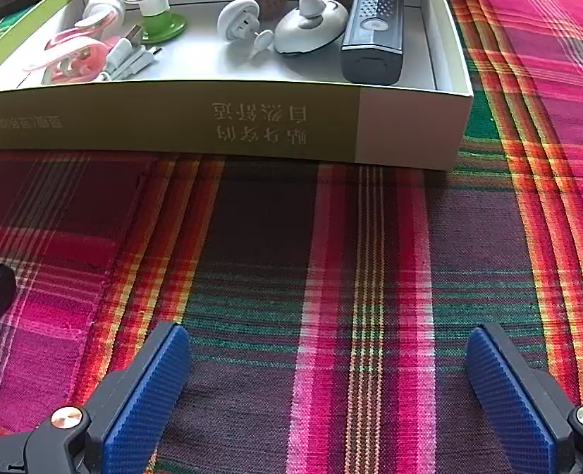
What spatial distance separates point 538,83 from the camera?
0.187 meters

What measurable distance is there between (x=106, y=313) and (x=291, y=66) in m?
0.139

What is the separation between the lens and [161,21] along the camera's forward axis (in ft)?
0.717

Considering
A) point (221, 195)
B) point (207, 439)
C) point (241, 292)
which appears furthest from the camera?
point (221, 195)

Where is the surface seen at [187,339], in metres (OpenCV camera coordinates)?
(-0.029, 0.029, 0.118)

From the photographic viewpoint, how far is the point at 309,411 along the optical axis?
11.1 centimetres

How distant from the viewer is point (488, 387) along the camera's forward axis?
95 millimetres

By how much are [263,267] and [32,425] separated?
0.305 ft

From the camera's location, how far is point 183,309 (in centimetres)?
13.1

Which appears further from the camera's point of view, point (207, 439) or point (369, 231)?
point (369, 231)

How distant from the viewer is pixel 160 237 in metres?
0.148

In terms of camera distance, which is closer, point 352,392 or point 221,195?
point 352,392

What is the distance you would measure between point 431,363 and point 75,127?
0.525 ft

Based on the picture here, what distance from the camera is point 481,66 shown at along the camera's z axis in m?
0.195

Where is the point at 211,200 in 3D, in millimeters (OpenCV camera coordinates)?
(-29, -13, 156)

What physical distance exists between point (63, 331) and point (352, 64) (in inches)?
6.05

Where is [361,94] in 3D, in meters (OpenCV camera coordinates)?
(0.022, -0.045, 0.131)

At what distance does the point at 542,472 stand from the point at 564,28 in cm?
28.2

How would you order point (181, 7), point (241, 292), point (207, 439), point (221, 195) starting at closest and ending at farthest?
point (207, 439), point (241, 292), point (221, 195), point (181, 7)

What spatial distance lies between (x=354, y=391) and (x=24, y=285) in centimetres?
12.2

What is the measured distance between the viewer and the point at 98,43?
0.649ft

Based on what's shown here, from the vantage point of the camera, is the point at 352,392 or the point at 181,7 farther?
the point at 181,7

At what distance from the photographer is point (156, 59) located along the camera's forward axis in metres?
0.213
